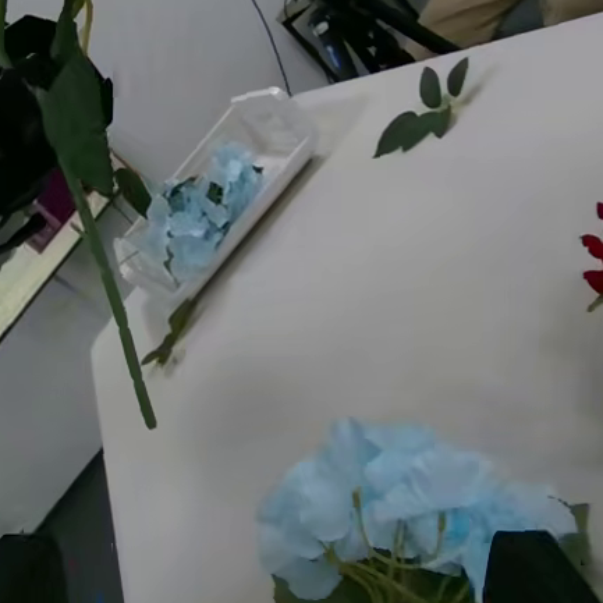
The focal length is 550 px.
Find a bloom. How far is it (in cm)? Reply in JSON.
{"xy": [446, 508], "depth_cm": 24.8}
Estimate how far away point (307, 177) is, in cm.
83.9
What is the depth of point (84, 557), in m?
2.251
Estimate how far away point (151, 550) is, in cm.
52.6
